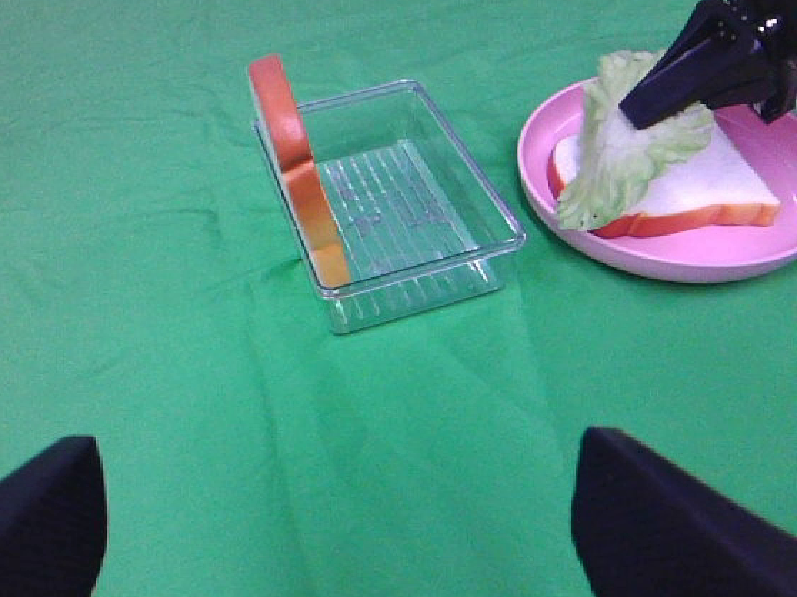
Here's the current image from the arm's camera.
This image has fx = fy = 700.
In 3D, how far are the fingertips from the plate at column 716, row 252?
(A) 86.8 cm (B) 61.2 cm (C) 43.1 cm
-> C
